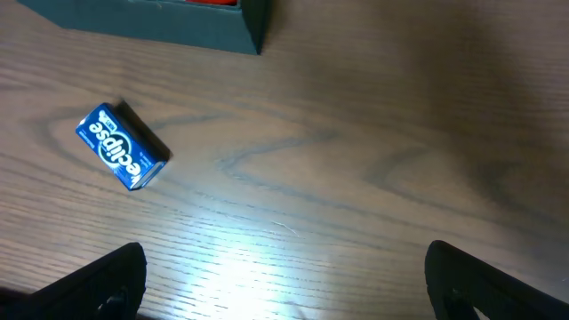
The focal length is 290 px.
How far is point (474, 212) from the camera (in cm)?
25.2
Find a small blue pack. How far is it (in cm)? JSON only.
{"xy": [122, 146], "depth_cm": 25.2}
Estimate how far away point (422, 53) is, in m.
0.262
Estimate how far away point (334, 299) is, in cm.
25.7
